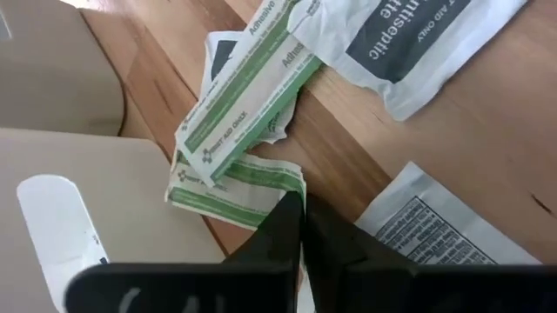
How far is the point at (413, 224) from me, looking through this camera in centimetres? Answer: Around 8.4 cm.
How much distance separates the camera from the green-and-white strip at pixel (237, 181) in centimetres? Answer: Around 12.3 cm.
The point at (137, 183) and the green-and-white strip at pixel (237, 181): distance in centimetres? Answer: Around 5.1 cm.
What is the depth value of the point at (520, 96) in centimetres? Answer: Around 6.8 cm.
